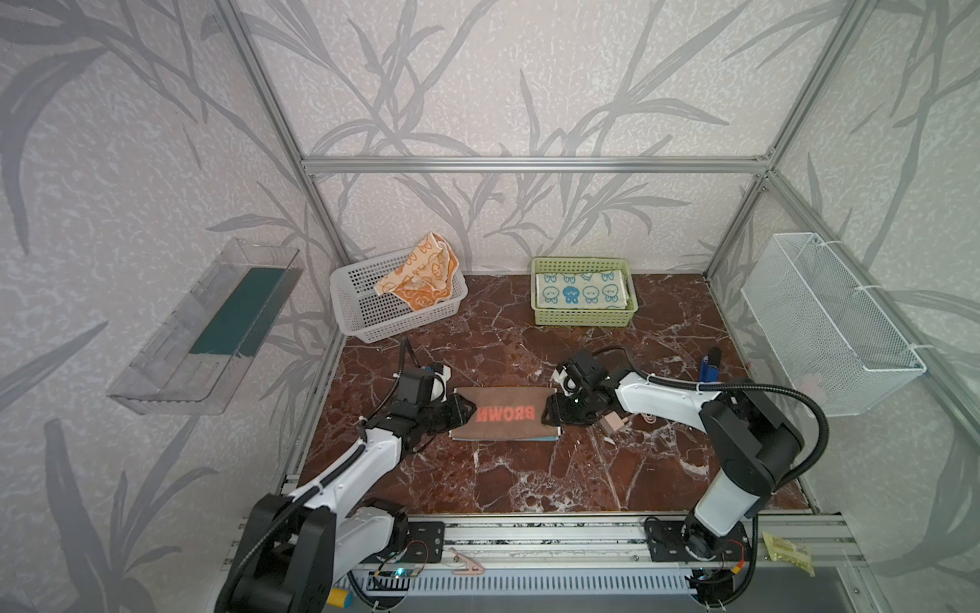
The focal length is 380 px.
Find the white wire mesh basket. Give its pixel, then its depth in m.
(825, 352), 0.807 m
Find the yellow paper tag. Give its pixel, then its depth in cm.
(779, 550), 73.5 cm
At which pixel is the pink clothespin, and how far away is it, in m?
(475, 569), 0.720 m
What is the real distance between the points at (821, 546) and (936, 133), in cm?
78.0
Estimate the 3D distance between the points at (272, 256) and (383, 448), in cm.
59.4
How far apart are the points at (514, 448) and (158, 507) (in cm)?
63.9
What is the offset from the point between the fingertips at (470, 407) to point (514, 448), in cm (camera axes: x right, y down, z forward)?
10.1, 9.7, 0.7
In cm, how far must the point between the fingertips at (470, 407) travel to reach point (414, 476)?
19.4
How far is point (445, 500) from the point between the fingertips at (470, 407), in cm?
20.0
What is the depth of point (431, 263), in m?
1.202
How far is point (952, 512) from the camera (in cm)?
59.1
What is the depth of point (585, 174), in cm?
102.3
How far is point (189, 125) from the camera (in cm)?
66.3
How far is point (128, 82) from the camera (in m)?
0.558
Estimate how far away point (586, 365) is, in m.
0.752
